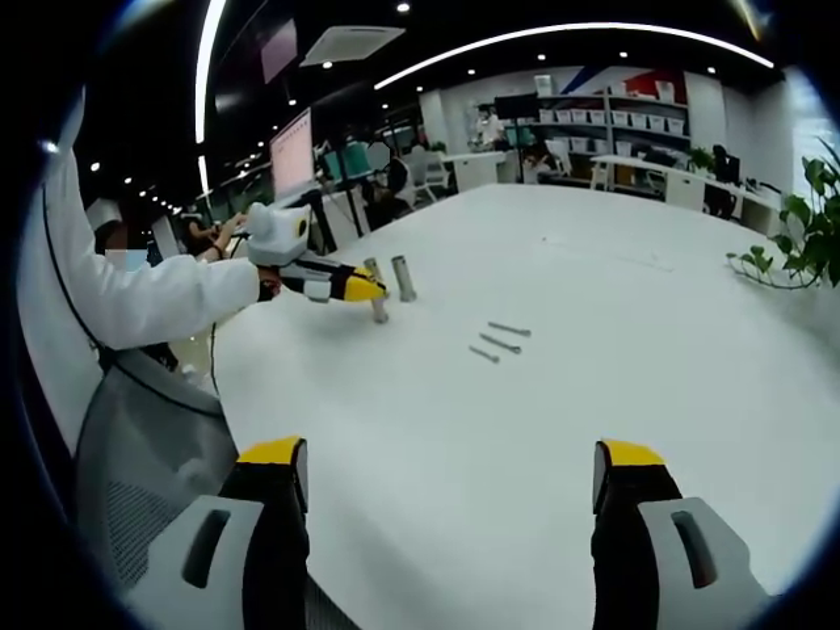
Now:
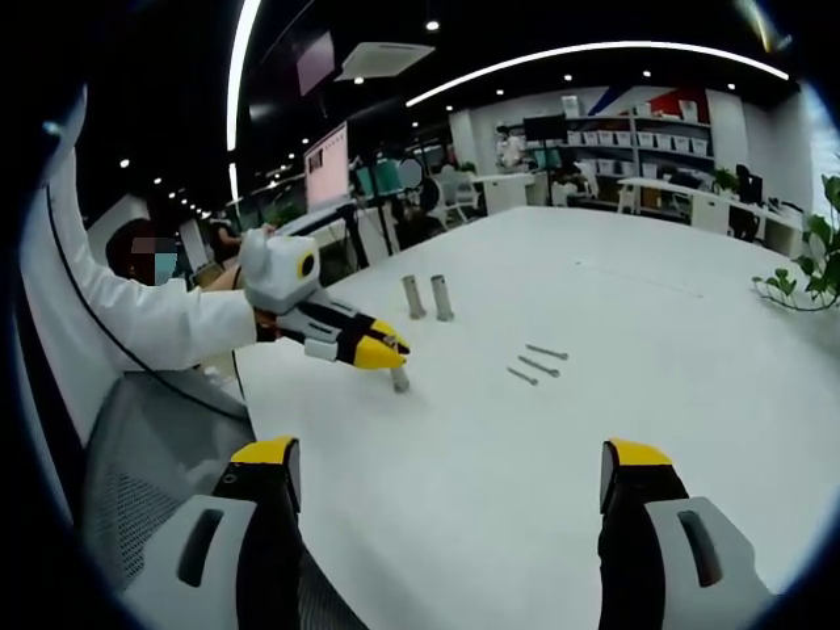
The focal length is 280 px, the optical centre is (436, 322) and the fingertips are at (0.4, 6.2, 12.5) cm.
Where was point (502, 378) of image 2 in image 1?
[465, 357]
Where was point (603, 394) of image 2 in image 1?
[568, 371]
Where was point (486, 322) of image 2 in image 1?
[449, 300]
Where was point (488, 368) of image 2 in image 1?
[453, 347]
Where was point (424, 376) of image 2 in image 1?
[391, 356]
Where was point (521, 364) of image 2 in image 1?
[482, 341]
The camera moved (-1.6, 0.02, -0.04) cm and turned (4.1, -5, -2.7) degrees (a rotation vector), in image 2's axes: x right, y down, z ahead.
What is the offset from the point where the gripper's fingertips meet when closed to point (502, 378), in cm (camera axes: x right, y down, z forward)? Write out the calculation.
Match in image 1: (465, 357)
Lens distortion: too large to triangulate
Estimated depth ≈ 28.0 cm
Right of the camera ≈ 6.9 cm
Down from the camera ≈ 5.8 cm
Offset = (right, down, depth) - fingertips = (6.9, 5.8, 28.0) - (0.4, 6.2, 12.5) = (6.5, -0.4, 15.5) cm
Is that point where the fingertips would close? no
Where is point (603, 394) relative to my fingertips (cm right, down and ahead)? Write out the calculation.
Match in image 1: (568, 371)
Lens distortion: too large to triangulate
Estimated depth ≈ 22.6 cm
Right of the camera ≈ 15.9 cm
Down from the camera ≈ 6.9 cm
Offset = (right, down, depth) - fingertips = (15.9, 6.9, 22.6) - (0.4, 6.2, 12.5) = (15.5, 0.7, 10.1) cm
Is that point where the fingertips would close? no
